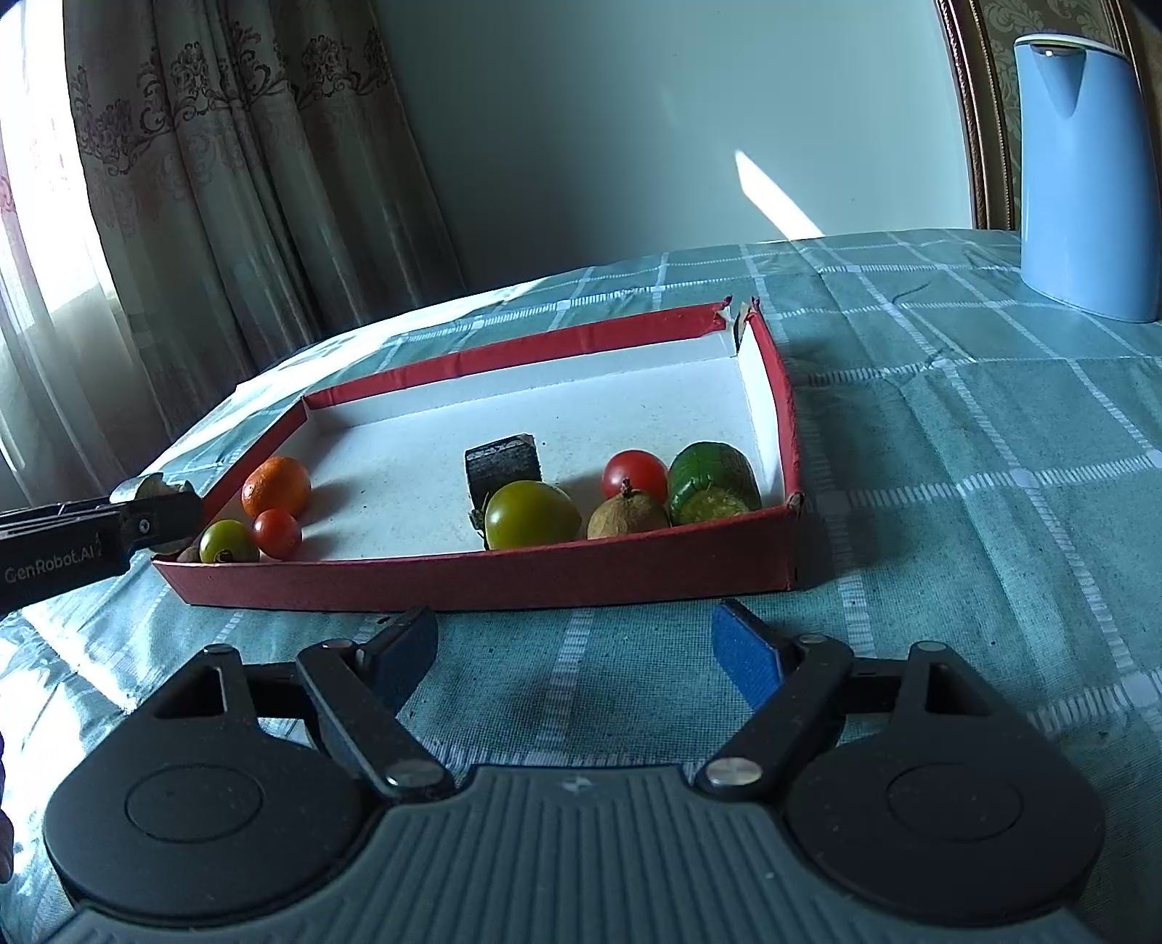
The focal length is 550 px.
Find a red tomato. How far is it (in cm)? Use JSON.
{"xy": [276, 529], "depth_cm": 24.4}
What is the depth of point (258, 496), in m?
0.27
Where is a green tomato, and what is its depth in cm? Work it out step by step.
Location: (526, 513)
Edges: (485, 517), (577, 509)
Apparent size = sqrt((577 - 485)^2 + (517 - 509)^2) = 92 px
Actual size ≈ 3.3 cm
Depth = focal length * actual size / apparent size = 550 * 3.3 / 92 = 19.7 cm
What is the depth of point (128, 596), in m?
0.27
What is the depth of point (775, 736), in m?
0.06
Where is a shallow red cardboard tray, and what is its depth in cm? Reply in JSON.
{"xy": [748, 552], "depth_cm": 15.5}
